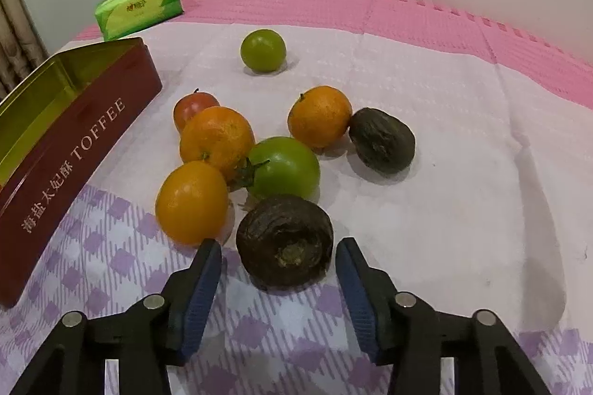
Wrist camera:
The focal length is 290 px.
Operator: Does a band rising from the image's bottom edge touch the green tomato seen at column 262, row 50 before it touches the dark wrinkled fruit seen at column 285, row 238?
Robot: No.
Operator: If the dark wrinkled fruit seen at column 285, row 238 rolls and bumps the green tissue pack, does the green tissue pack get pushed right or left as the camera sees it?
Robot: Left.
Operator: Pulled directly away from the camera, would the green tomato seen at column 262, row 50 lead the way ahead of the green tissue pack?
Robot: No.
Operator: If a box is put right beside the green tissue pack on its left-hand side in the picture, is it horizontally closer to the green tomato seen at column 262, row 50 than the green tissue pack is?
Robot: No.
